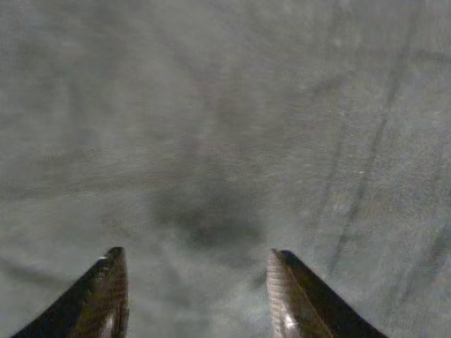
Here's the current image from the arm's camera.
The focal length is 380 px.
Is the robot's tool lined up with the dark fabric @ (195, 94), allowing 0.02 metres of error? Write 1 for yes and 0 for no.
0
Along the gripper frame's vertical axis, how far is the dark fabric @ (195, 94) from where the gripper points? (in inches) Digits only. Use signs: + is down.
-1.3
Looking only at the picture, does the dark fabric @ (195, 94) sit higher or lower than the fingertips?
higher
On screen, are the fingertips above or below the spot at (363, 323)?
above
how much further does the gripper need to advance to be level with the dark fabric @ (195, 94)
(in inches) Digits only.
1.6
